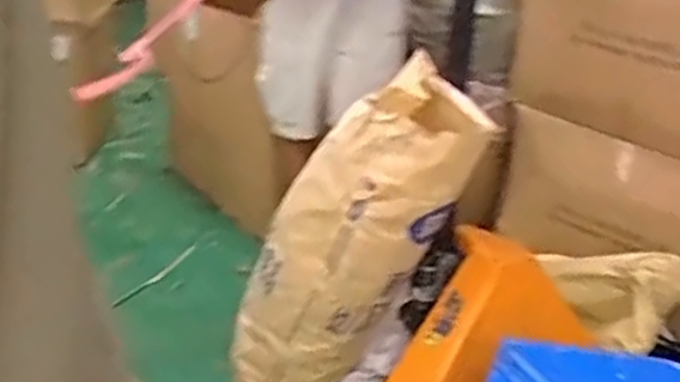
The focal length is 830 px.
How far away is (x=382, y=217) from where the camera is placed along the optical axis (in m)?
1.686

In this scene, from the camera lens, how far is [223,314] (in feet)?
8.068

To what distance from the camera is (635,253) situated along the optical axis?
88.60 inches

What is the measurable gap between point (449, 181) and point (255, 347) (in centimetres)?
64.3

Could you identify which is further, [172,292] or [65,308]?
[172,292]

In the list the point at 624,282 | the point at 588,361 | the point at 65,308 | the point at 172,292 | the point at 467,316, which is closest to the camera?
the point at 65,308

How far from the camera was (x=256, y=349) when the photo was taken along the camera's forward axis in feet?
6.381

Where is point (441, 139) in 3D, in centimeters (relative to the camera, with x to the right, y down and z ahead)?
(19.1, -9.7, 158.3)

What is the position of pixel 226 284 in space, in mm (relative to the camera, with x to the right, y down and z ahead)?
(-351, 290, 2586)

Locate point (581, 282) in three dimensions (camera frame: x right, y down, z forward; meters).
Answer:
(0.652, 0.246, 2.233)

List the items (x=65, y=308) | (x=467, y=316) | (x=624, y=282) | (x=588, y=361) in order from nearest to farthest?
(x=65, y=308), (x=588, y=361), (x=467, y=316), (x=624, y=282)

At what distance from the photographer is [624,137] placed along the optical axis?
244.8 centimetres

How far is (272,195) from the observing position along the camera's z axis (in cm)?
283.7

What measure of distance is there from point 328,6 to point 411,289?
30.89 inches

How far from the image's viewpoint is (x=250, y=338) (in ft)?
6.426

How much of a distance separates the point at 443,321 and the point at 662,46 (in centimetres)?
93.8

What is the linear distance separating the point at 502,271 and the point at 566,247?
98.4 cm

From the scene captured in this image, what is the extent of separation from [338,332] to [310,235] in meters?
0.260

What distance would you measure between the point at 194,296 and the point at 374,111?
1.168 meters

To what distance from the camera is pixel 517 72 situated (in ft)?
8.698

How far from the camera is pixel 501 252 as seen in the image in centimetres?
197.4

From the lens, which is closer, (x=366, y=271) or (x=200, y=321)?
(x=366, y=271)

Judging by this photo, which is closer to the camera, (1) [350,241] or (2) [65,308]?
(2) [65,308]
